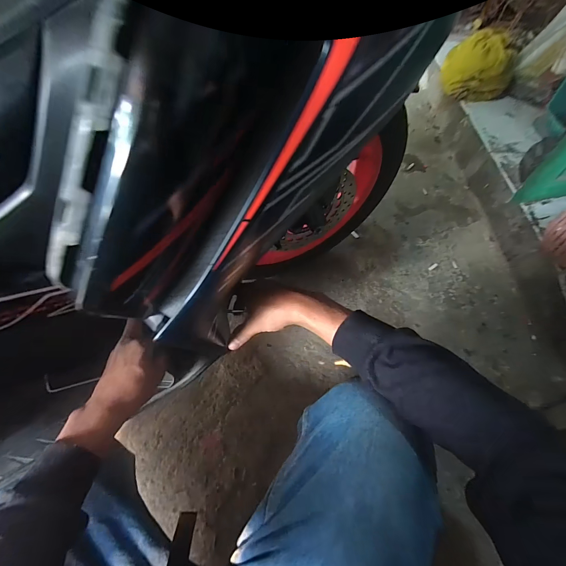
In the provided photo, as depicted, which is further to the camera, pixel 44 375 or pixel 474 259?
pixel 474 259

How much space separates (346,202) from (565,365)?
24.16 inches

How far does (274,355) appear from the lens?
0.732m

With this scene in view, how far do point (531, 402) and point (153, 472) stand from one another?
2.696 ft

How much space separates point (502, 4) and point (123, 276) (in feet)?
6.867

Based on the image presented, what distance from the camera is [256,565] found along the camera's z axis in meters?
0.327

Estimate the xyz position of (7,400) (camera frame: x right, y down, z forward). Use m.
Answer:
(-0.361, 0.154, 0.405)

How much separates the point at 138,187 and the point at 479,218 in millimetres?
1077

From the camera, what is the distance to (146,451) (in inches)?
24.53

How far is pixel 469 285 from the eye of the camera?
843mm

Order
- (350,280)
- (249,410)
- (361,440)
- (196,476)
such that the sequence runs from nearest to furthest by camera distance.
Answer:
(361,440) < (196,476) < (249,410) < (350,280)

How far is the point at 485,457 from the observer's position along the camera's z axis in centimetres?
23.5

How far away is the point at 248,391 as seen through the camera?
692 mm

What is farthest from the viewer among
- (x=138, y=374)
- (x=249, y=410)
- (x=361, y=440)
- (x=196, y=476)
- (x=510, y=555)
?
(x=249, y=410)

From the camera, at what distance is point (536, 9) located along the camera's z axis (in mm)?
1305

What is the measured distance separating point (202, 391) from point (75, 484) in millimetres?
401

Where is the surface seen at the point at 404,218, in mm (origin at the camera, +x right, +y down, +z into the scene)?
(383, -205, 974)

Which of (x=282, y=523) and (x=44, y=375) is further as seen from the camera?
(x=44, y=375)

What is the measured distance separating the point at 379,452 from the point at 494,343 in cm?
58.7

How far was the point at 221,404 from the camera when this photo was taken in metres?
0.676

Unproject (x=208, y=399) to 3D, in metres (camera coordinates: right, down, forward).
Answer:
(-0.164, 0.257, 0.682)

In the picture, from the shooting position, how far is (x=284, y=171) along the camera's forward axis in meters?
0.189

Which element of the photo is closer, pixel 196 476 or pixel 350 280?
pixel 196 476
